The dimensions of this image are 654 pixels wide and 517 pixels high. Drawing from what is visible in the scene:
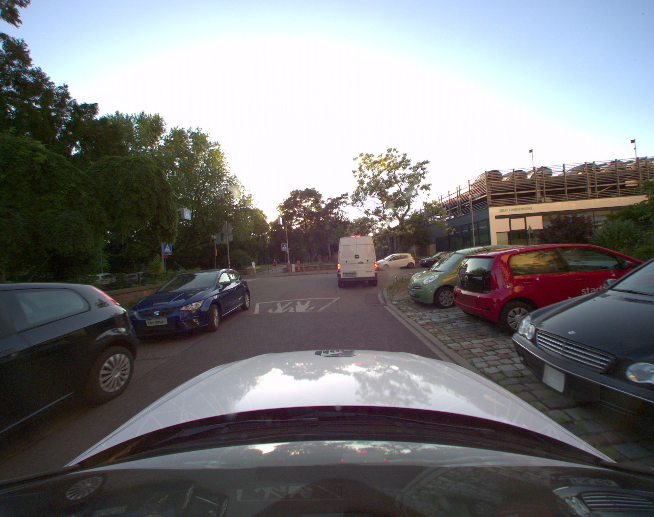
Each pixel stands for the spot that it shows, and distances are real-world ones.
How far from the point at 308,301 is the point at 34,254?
26.0ft

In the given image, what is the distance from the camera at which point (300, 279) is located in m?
19.2

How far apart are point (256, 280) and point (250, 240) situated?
19.6 metres

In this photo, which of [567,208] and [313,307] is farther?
[567,208]

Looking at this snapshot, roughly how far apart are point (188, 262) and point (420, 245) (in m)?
31.9

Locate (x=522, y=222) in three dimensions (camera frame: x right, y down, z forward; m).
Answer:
(20.94, -3.70, 26.78)

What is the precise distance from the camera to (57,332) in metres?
2.35

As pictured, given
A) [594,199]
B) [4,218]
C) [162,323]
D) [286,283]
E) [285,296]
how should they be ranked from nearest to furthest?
[162,323] < [4,218] < [285,296] < [286,283] < [594,199]

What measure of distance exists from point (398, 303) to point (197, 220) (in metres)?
34.0

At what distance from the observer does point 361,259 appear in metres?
11.8

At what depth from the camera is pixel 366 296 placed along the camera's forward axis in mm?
9965

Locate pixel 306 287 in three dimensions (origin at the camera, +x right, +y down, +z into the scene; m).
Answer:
(-1.38, 1.67, 13.69)

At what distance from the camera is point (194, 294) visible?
5.56 m

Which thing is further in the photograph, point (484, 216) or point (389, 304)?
point (484, 216)

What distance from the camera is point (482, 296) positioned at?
4506 mm

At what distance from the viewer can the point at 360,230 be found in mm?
25952

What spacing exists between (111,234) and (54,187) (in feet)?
7.40

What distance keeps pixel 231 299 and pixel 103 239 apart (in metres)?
5.24

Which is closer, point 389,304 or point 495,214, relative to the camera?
point 389,304

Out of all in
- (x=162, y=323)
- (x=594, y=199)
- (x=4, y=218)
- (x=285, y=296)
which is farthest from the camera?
(x=594, y=199)

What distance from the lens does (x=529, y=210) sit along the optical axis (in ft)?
87.3

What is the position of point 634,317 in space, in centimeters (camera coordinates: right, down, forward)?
(268, 53, 217)

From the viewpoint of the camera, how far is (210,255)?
31177mm
